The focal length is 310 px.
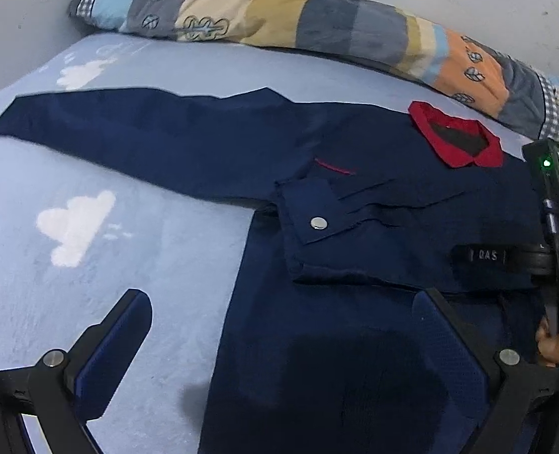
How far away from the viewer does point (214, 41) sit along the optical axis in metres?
0.58

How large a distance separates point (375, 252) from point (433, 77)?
48.3cm

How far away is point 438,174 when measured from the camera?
0.36 meters

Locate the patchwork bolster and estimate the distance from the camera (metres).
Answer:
(297, 18), 0.516 metres

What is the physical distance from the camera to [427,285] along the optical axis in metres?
0.25

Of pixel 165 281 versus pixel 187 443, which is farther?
pixel 165 281

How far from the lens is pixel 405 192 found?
318mm

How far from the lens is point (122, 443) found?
156mm

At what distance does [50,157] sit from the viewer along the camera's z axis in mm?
307

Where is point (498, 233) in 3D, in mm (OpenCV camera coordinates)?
(259, 13, 301)

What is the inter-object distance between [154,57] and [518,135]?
0.80m

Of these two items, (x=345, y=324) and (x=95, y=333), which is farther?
(x=345, y=324)

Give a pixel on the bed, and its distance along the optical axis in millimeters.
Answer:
[20,275], 211 millimeters

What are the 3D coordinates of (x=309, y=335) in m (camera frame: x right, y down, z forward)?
(0.021, 0.078, 0.213)

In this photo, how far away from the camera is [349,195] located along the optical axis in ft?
0.96

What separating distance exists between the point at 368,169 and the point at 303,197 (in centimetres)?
10.8

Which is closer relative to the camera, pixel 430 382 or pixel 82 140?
pixel 430 382

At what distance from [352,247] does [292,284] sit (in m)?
0.06

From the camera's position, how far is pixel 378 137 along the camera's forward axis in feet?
1.29
